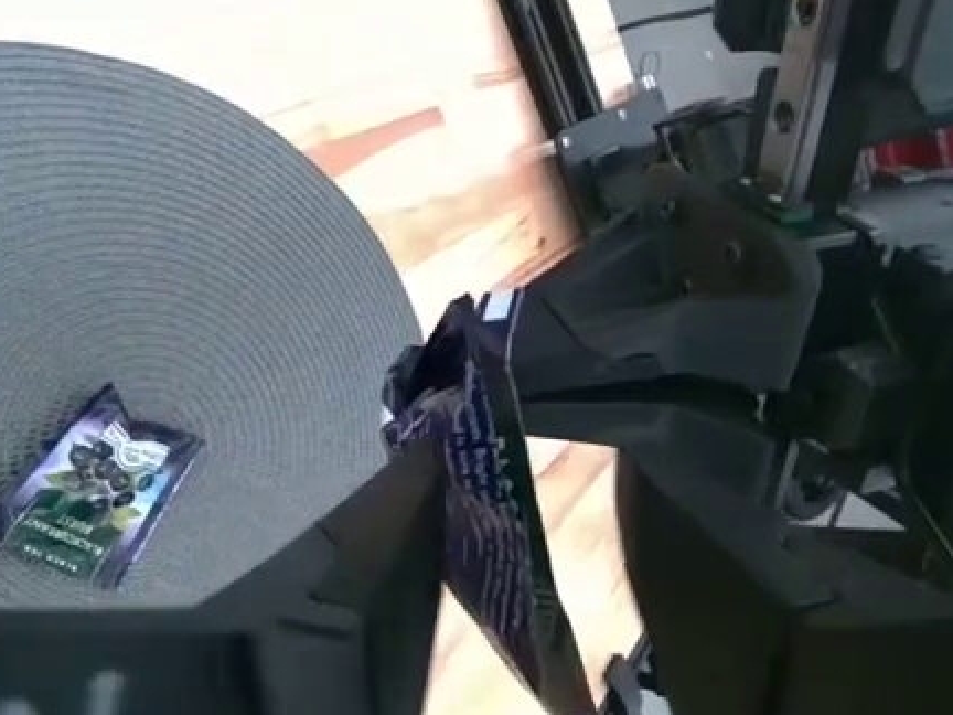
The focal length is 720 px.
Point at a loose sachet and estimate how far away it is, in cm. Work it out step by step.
Location: (91, 488)
Edge pixels: (45, 458), (155, 525)
Apparent span = sqrt((155 - 45)^2 + (525 - 458)^2) = 129 px
Actual span ≈ 5.6 cm
Distance from the camera = focal length * actual span / apparent span = 720 * 5.6 / 129 = 31.3 cm
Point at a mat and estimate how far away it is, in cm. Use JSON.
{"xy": [1, 232], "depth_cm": 30.0}
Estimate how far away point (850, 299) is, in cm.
15.2
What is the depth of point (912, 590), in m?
0.063
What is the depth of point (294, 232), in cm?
40.9
